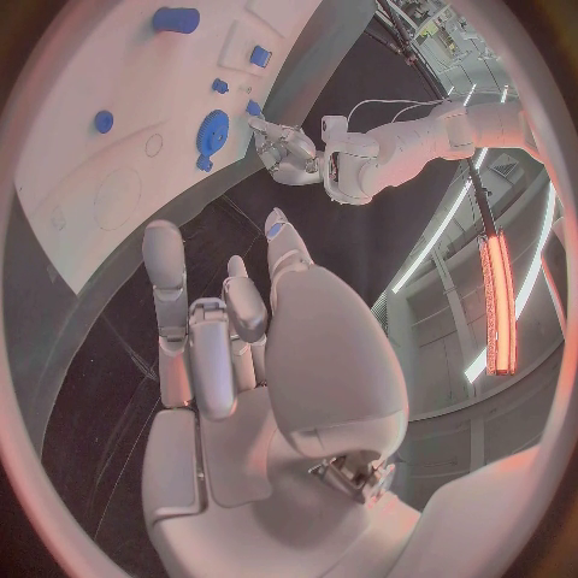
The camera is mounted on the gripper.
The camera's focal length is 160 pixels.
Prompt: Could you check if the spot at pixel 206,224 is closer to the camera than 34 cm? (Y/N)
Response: N

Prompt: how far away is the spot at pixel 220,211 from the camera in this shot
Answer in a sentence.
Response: The camera sees the spot at pixel 220,211 at a depth of 81 cm.

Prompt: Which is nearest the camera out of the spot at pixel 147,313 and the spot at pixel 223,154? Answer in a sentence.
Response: In the comparison between the spot at pixel 147,313 and the spot at pixel 223,154, the closer to the camera is the spot at pixel 223,154.

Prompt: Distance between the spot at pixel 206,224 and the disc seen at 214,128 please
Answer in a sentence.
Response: The distance of the spot at pixel 206,224 from the disc seen at 214,128 is about 66 cm.

